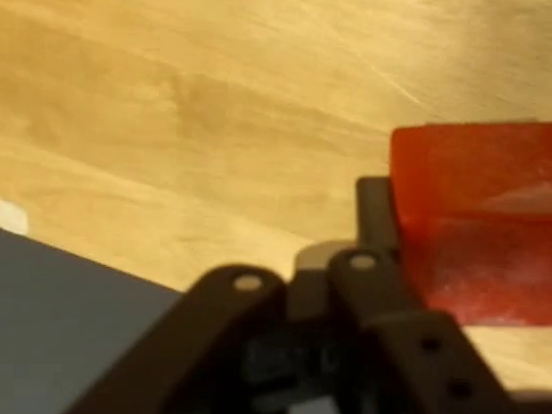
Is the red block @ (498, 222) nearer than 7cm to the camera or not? no
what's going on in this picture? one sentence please a dark robot gripper is right next to a shiny red object on a light wooden surface, with a plain grey area in the lower left corner.
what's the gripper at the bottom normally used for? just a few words grabbing and holding things
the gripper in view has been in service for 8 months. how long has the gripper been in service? it's been in service for 8 months.
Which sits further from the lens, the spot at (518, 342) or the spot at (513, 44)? spot at (518, 342)
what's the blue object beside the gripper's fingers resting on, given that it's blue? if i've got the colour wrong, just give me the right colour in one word red
